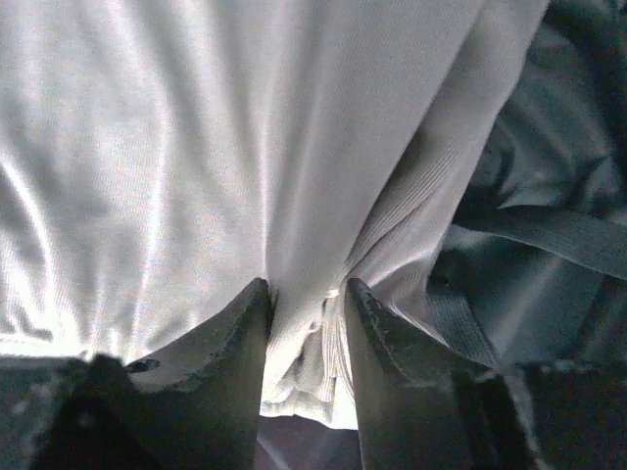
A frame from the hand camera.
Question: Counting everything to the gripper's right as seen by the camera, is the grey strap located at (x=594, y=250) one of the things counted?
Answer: yes

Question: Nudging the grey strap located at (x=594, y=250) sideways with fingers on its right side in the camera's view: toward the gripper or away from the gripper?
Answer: toward the gripper

